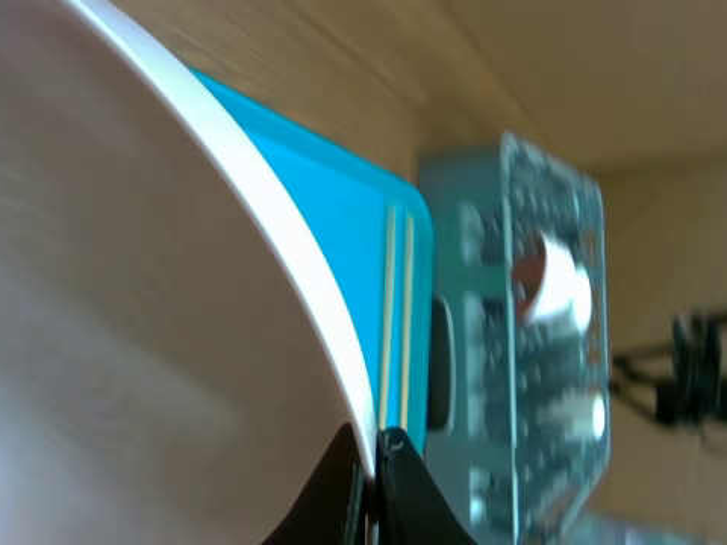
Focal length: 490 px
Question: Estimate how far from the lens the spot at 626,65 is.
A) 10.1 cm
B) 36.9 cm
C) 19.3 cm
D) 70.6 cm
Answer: D

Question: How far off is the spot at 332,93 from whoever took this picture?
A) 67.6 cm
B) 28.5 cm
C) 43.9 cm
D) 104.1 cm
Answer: C

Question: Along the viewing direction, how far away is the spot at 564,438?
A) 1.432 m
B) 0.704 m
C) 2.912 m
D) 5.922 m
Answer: B

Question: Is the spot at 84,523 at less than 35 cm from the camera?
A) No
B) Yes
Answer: B

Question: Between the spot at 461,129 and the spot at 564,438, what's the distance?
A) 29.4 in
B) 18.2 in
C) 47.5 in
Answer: B

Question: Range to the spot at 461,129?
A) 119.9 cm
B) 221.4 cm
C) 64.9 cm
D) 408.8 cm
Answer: C

